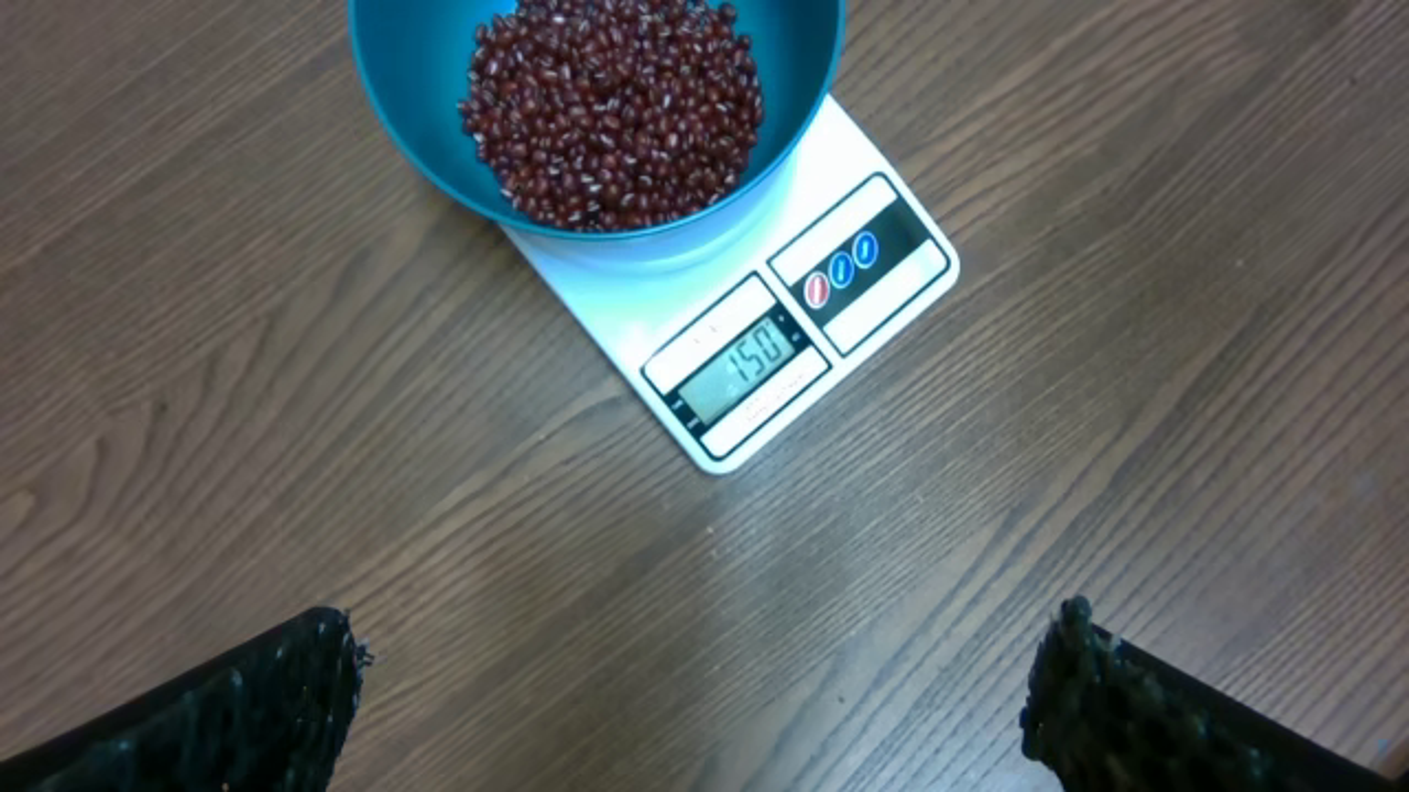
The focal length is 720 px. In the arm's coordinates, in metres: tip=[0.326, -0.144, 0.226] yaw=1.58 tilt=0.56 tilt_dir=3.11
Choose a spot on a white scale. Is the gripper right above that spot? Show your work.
White scale: pixel (740, 306)
Where the gripper would land: (692, 526)
Error right in the picture: about 0.020 m
Error up in the picture: about 0.097 m
Picture right, in the arm's axes = (cos(yaw), sin(yaw)) = (cos(1.58), sin(1.58)) = (-0.009, 1.000)
Picture up, in the arm's axes = (-sin(yaw), cos(yaw)) = (-1.000, -0.009)
Move = error right * picture right + error up * picture up = 0.020 * (-0.009, 1.000) + 0.097 * (-1.000, -0.009) = (-0.097, 0.019) m
New position = tip + move = (0.326, -0.144) + (-0.097, 0.019) = (0.229, -0.125) m
Distance to move = sqrt((-0.097)^2 + 0.019^2) = 0.099 m
Lined up (within 0.02 m)? 0.099 >= 0.02, so no
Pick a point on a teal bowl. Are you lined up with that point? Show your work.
Teal bowl: pixel (412, 34)
Where the gripper would land: (692, 526)
Error right in the picture: about -0.104 m
Error up in the picture: about 0.184 m
Picture right, in the arm's axes = (cos(yaw), sin(yaw)) = (cos(1.58), sin(1.58)) = (-0.009, 1.000)
Picture up, in the arm's axes = (-sin(yaw), cos(yaw)) = (-1.000, -0.009)
Move = error right * picture right + error up * picture up = -0.104 * (-0.009, 1.000) + 0.184 * (-1.000, -0.009) = (-0.183, -0.106) m
New position = tip + move = (0.326, -0.144) + (-0.183, -0.106) = (0.143, -0.250) m
Distance to move = sqrt((-0.183)^2 + (-0.106)^2) = 0.211 m
Lined up (within 0.02 m)? 0.211 >= 0.02, so no
